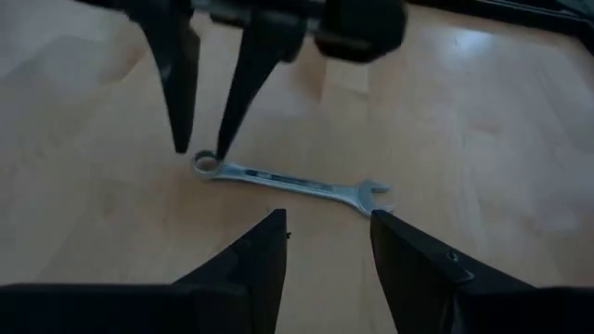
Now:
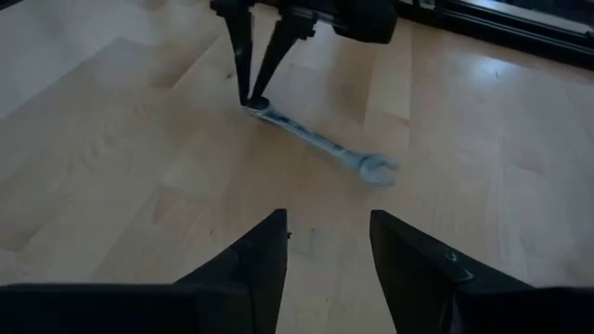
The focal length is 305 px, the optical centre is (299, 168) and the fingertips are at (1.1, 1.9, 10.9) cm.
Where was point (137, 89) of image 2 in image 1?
[83, 88]
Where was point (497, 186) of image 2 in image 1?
[455, 151]
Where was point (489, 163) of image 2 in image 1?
[447, 129]
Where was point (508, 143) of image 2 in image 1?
[466, 108]
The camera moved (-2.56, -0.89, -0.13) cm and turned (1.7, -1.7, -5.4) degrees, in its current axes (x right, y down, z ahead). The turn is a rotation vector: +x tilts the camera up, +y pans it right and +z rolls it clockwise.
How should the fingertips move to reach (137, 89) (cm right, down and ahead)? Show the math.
Match in image 1: (83, 88)
Lens distortion: small
Corrected for the turn = (83, 88) rotated by (-1.7, 1.7, 5.4) degrees = (106, 80)
Disparity in x = 106 − 137 = -31 px
Pixels from centre = 106 − 299 = -193 px
Depth = (focal length × move right − pixels from centre × move ahead) ÷ disparity = (305 × (-2.56) − (-193) × (-0.13)) ÷ (-31) = (-780.8 − 25.09) ÷ (-31) = -805.89 ÷ (-31) = 26.0 cm
Right of the camera = (x − centre x) × depth ÷ focal length = (137 − 299) × 26.0 ÷ 305 = -13.8 cm
Down from the camera = (y − centre y) × depth ÷ focal length = (89 − 168) × 26.0 ÷ 305 = -6.7 cm
From the fingertips = (right, down, depth) − fingertips = (-13.8, -6.7, 26.0) − (1.1, 1.9, 10.9) = (-14.9, -8.6, 15.1) cm
Would the fingertips close on that exact spot? no
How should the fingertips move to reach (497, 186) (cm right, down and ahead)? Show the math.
Match in image 1: (455, 151)
Lens distortion: small
Corrected for the turn = (455, 151) rotated by (-1.7, 1.7, 5.4) degrees = (467, 175)
Disparity in x = 467 − 497 = -30 px
Pixels from centre = 467 − 299 = 168 px
Depth = (focal length × move right − pixels from centre × move ahead) ÷ disparity = (305 × (-2.56) − 168 × (-0.13)) ÷ (-30) = (-780.8 − (-21.84)) ÷ (-30) = -758.96 ÷ (-30) = 25.3 cm
Right of the camera ≈ 16.7 cm
Down from the camera ≈ 1.5 cm
From the fingertips = (right, down, depth) − fingertips = (16.7, 1.5, 25.3) − (1.1, 1.9, 10.9) = (15.6, -0.4, 14.4) cm
Would the fingertips close on that exact spot? no
